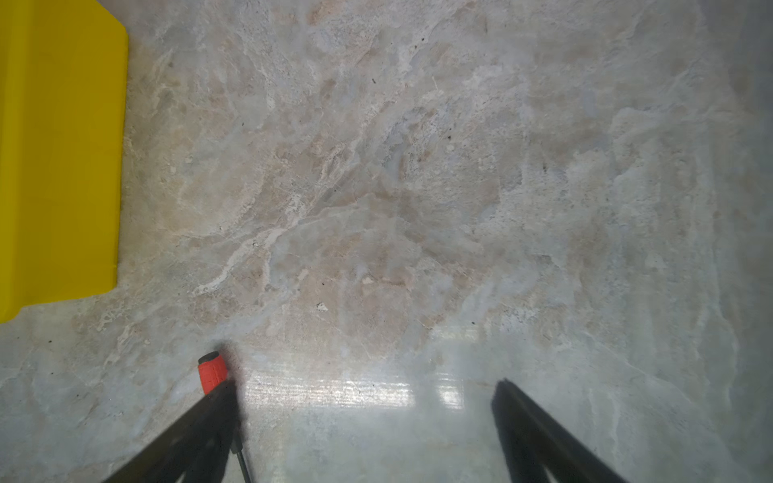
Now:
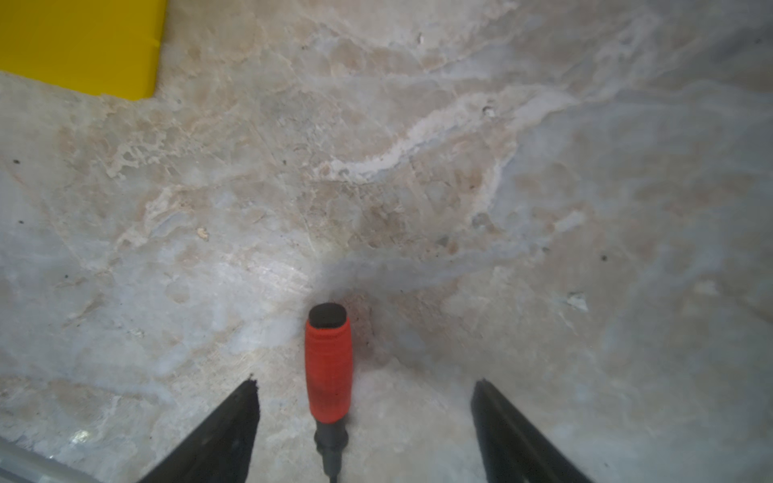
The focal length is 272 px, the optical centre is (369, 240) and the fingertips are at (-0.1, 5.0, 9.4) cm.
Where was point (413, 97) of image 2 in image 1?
[224, 249]
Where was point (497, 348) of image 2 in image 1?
[298, 344]
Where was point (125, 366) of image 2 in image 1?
[114, 440]
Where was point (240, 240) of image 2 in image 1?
[166, 338]
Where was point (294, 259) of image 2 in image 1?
[193, 338]
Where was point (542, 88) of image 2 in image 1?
[271, 229]
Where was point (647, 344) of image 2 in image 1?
[358, 314]
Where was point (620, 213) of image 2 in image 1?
[320, 264]
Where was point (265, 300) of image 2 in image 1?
[184, 365]
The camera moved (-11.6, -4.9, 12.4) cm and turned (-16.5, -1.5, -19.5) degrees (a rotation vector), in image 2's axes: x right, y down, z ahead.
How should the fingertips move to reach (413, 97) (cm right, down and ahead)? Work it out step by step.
Match in image 1: (224, 249)
Lens distortion: small
With the camera's turn undone = (224, 249) rotated by (16.5, 1.5, 19.5) degrees = (244, 120)
Disparity in x = 244 − 413 = -169 px
Pixels from centre = 244 − 369 = -125 px
Depth = (focal length × move right − pixels from centre × move ahead) / disparity = (272 × (-11.6) − (-125) × 12.4) / (-169) = (-3155.2 − (-1550)) / (-169) = -1605.2 / (-169) = 9.5 cm
Right of the camera ≈ 1.6 cm
Down from the camera ≈ -4.7 cm
Offset = (right, down, depth) − fingertips = (1.6, -4.7, 9.5) − (-0.1, 5.0, 9.4) = (1.7, -9.7, 0.1) cm
Between the fingers? no
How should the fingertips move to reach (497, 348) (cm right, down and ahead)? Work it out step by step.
Match in image 1: (298, 344)
Lens distortion: small
With the camera's turn undone = (298, 344) rotated by (16.5, 1.5, 19.5) degrees = (293, 236)
Disparity in x = 293 − 497 = -204 px
Pixels from centre = 293 − 369 = -76 px
Depth = (focal length × move right − pixels from centre × move ahead) / disparity = (272 × (-11.6) − (-76) × 12.4) / (-204) = (-3155.2 − (-942.4)) / (-204) = -2212.8 / (-204) = 10.8 cm
Right of the camera ≈ 5.2 cm
Down from the camera ≈ 4.1 cm
Offset = (right, down, depth) − fingertips = (5.2, 4.1, 10.8) − (-0.1, 5.0, 9.4) = (5.3, -0.9, 1.4) cm
Between the fingers? no
